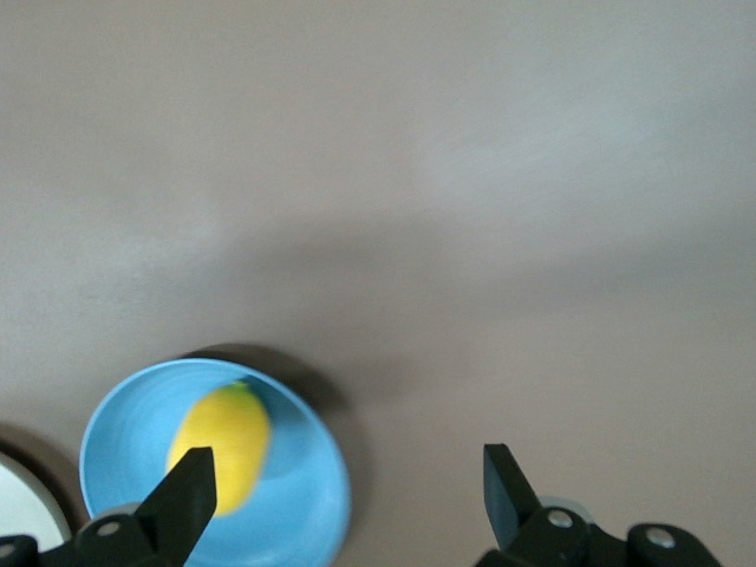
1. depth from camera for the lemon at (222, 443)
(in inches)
About 11.4 in.
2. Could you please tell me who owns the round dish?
Sorry, the photo can't tell me.
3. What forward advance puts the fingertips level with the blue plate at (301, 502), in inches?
About 6.6 in.
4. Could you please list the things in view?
I can see a blue dish, a yellow fruit-like object with a green tip, part of a white round object, and two black gripper fingers on a plain greyish surface.
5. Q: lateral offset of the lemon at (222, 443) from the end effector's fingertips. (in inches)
3.5 in left.
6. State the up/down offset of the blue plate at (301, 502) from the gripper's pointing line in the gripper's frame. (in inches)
4.9 in down.
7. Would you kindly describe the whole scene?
A plain greyish surface fills most of the view, with soft shadows and a faint sheen across it. At the lower left, a yellow fruit-like object with a green tip rests in a round blue dish, beside a white round object that is partly cut off by the edge of the photo. Two black gripper fingers reach in from the bottom, and the left one partly covers the dish.
